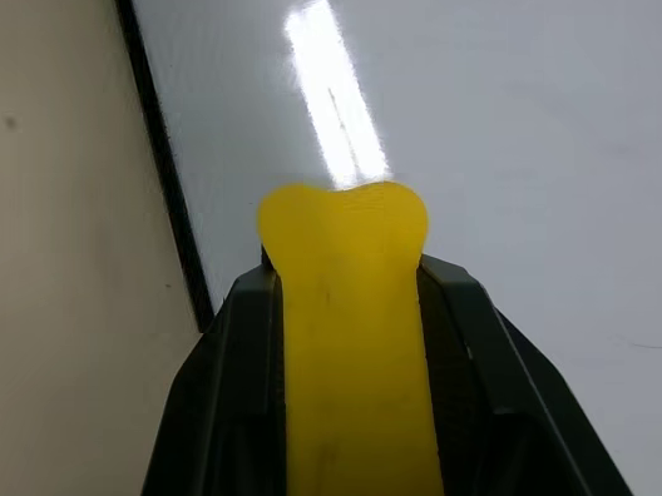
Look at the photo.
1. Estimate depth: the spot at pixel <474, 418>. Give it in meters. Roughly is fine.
About 0.06 meters.
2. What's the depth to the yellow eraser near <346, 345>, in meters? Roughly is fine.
About 0.08 meters.
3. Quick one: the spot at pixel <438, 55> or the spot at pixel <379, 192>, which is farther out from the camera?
The spot at pixel <438, 55>.
